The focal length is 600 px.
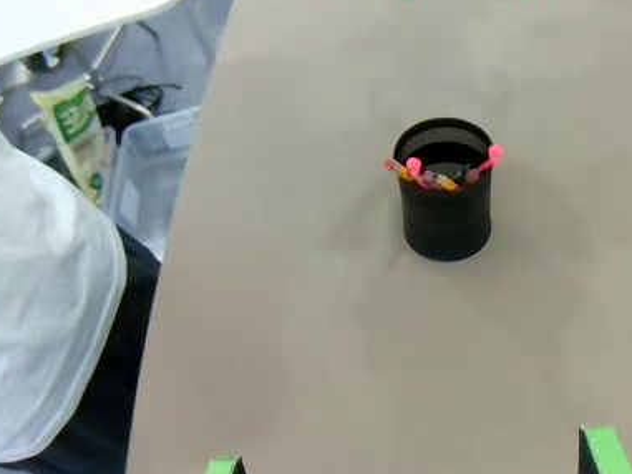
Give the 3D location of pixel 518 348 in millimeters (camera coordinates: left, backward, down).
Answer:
(-165, -466, 91)

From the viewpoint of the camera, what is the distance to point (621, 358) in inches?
17.31

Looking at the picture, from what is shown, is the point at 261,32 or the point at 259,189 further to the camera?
the point at 261,32

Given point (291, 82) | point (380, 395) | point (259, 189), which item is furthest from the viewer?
point (291, 82)

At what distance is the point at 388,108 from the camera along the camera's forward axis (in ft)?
2.161

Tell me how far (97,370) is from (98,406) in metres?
0.050

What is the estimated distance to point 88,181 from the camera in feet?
6.222

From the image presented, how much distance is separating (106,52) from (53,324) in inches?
79.38

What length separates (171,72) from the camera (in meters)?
2.466

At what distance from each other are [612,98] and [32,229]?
25.55 inches

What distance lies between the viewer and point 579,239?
0.512 metres

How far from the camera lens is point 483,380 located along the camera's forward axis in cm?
45.8

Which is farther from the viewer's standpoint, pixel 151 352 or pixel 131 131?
pixel 131 131

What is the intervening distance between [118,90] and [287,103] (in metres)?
2.029

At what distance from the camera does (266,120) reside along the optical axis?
2.257 ft

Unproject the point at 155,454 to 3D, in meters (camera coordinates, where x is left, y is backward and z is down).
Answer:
(0.143, -0.482, 0.183)

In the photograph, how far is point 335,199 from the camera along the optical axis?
0.597 m

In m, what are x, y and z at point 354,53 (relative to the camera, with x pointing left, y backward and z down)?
(-0.043, -0.730, -0.230)

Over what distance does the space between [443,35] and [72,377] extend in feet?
1.998

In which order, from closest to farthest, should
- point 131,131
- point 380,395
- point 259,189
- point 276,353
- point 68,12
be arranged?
point 380,395 < point 276,353 < point 259,189 < point 68,12 < point 131,131

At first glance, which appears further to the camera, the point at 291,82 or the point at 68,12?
the point at 68,12

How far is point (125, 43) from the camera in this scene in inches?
106.26

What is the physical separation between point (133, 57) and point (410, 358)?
250.4 centimetres
